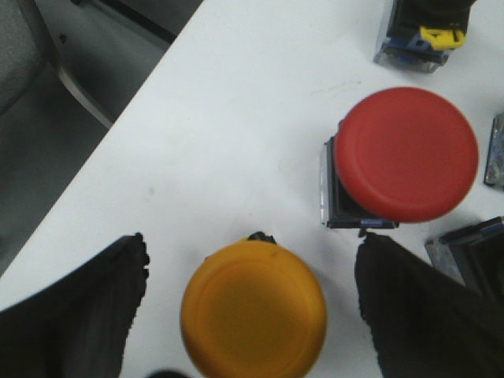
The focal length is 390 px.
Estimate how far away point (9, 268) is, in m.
0.180
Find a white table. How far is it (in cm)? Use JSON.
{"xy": [227, 117], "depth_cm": 18.9}
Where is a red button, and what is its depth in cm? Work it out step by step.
Position in the image: (405, 154)
Edges: (356, 104), (456, 205)
Apparent size = sqrt((456 - 356)**2 + (205 - 104)**2) = 142 px
Real size ~ 3.8 cm
Distance = focal length * real size / apparent size = 390 * 3.8 / 142 = 10.4 cm
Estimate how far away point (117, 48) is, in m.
1.018
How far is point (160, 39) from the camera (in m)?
0.996
